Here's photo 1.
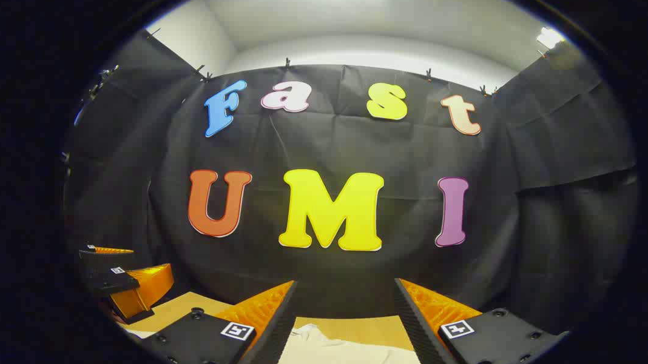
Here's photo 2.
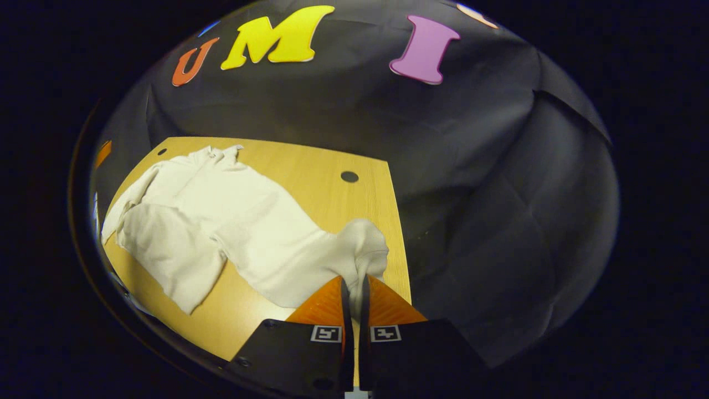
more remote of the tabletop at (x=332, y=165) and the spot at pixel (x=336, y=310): The tabletop at (x=332, y=165).
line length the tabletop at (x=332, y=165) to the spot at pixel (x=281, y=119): 0.261 metres.
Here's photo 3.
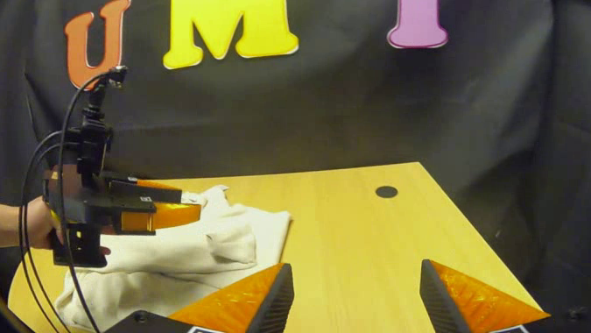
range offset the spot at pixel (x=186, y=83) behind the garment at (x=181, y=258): 0.225 metres.
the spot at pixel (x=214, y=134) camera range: 0.751 metres.
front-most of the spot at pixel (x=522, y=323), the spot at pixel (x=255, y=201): The spot at pixel (x=522, y=323).
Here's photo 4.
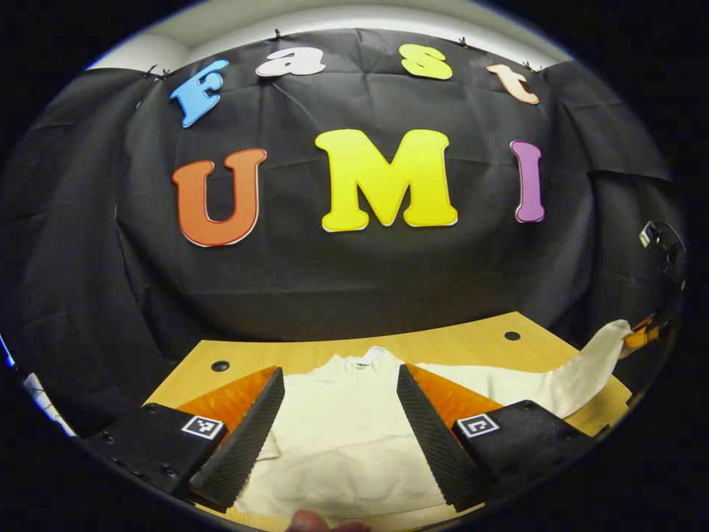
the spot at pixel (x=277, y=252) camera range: 0.556 metres.
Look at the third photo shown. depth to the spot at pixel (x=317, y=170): 0.792 metres.
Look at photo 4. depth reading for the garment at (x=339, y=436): 0.264 metres.
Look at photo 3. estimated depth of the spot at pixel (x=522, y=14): 0.463 metres.
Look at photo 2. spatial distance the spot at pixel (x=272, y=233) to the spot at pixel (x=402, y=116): 0.500 metres.
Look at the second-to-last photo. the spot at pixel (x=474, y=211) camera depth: 0.744 metres.
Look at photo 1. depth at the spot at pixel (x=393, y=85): 0.851 metres.
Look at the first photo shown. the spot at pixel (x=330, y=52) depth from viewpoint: 0.982 metres.
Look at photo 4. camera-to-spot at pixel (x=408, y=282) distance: 0.590 metres.
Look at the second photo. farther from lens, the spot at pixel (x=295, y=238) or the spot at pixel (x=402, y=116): The spot at pixel (x=402, y=116).
